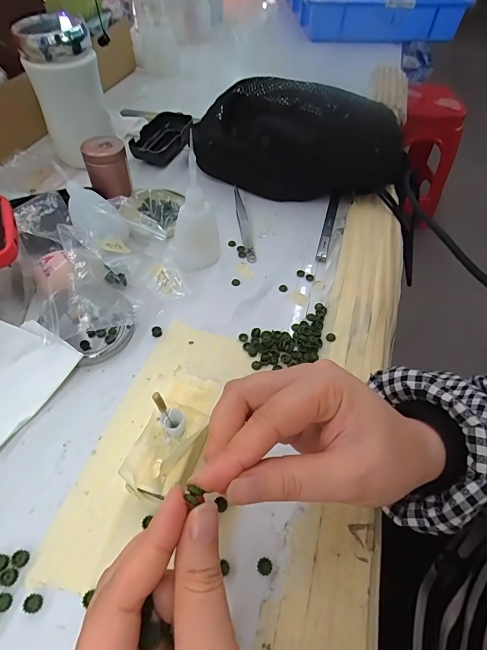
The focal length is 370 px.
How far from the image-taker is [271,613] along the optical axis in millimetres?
206

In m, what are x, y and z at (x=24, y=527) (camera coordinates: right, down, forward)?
(-0.135, 0.125, 0.225)

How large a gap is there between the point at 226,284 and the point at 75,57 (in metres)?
0.296

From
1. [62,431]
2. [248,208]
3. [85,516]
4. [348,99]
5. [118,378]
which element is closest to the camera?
[85,516]

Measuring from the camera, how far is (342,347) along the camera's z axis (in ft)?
1.036

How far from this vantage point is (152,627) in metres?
0.151

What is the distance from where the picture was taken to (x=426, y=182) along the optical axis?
5.751 feet

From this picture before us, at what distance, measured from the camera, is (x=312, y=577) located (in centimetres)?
21.7

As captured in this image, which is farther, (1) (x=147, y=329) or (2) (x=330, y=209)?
(2) (x=330, y=209)

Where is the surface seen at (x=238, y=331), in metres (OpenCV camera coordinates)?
(-0.005, 0.006, 0.325)

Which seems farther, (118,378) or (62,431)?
(118,378)

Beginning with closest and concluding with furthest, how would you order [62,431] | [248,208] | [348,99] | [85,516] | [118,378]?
1. [85,516]
2. [62,431]
3. [118,378]
4. [348,99]
5. [248,208]

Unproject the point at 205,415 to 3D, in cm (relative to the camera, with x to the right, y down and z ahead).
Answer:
(-2.5, 6.0, 24.2)

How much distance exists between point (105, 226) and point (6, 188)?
0.494 ft

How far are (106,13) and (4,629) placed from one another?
0.756m

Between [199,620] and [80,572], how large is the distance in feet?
0.392

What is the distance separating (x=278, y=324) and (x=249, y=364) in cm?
5.3

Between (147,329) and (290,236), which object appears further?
(290,236)

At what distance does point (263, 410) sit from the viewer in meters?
0.171

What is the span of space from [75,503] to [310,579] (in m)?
0.154

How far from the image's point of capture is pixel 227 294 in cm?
35.4

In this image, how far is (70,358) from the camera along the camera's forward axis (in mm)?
286

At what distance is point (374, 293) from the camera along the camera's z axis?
0.349 meters
